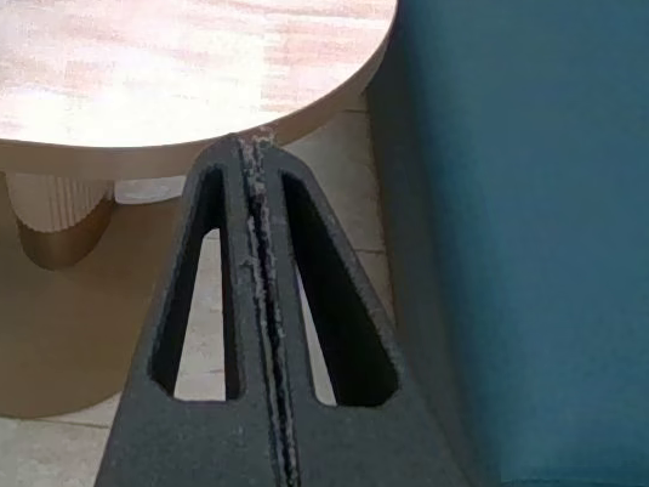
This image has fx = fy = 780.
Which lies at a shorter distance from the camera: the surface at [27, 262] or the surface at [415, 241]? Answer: the surface at [415, 241]
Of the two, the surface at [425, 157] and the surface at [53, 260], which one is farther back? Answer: the surface at [53, 260]
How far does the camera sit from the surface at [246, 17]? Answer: roughly 37.2 centimeters
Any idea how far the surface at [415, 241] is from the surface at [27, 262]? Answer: roughly 61.2 centimeters
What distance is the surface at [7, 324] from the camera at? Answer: roughly 106.5 centimeters
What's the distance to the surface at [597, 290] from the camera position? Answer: roughly 68.9 centimeters
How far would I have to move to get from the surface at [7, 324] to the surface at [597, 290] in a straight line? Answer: roughly 77.2 centimeters
